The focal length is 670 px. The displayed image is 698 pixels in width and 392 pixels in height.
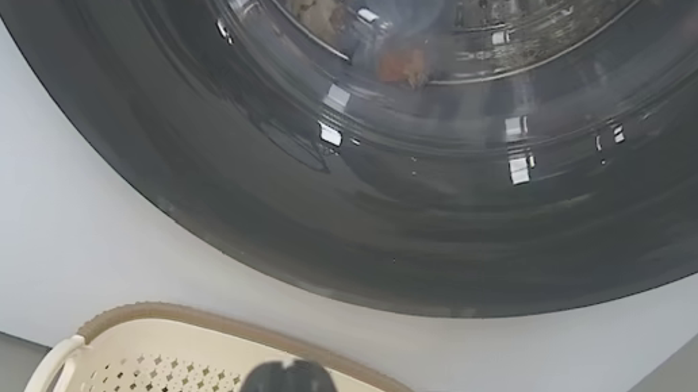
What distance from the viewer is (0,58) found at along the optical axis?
0.370 m

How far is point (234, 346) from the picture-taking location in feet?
1.553

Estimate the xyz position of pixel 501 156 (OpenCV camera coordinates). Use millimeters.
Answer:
(86, -21, 386)

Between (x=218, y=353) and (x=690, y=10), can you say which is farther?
(x=218, y=353)

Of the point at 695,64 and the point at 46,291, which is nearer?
the point at 695,64

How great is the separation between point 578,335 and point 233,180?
0.273 m

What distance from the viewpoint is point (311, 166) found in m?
0.370

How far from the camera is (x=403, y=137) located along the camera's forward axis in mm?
393

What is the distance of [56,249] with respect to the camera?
455 mm

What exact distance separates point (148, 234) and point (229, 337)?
3.72 inches

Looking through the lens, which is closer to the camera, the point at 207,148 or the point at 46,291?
the point at 207,148

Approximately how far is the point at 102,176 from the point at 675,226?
13.17 inches

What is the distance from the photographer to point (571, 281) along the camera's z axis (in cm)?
38.4

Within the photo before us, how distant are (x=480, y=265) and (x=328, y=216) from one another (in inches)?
3.62

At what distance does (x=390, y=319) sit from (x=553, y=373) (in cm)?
13.4

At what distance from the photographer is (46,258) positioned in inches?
18.18

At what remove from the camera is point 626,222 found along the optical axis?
1.198 feet

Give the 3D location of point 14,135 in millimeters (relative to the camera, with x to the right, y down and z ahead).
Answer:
(-205, -37, 401)

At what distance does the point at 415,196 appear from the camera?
0.378m

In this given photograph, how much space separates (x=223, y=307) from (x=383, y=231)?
0.158 metres

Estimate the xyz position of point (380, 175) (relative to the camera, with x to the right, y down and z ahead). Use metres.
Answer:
(0.018, -0.010, 0.377)
